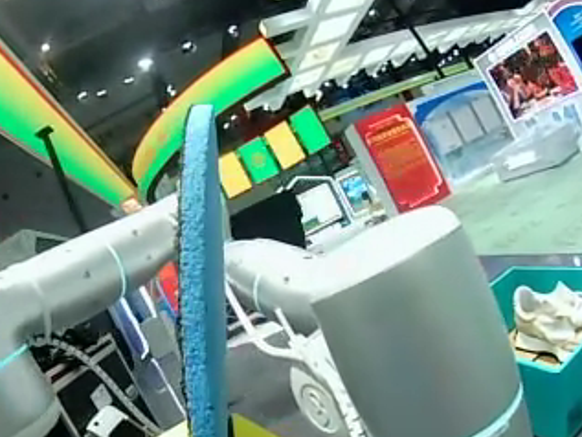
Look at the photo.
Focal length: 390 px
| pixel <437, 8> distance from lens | 8.32 m |
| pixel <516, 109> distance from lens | 6.40 m |
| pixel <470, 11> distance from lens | 8.48 m |
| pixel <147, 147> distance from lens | 7.75 m |
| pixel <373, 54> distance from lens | 8.60 m |
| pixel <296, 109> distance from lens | 8.80 m |
